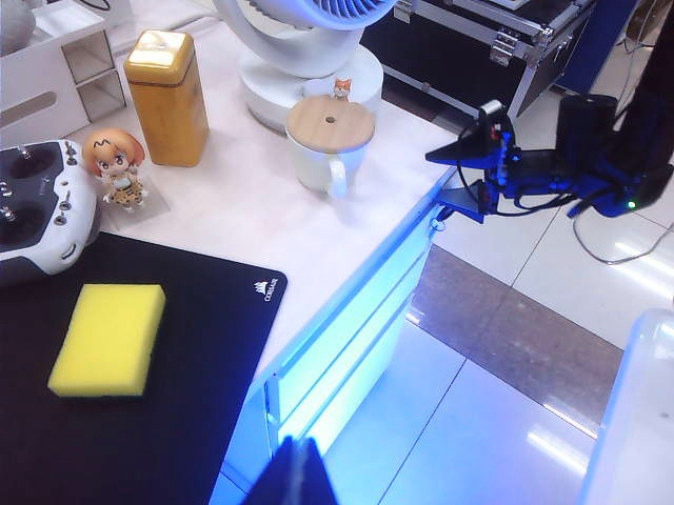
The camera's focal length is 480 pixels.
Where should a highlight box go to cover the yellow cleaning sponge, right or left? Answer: Left
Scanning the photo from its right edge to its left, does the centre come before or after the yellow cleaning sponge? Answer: Before
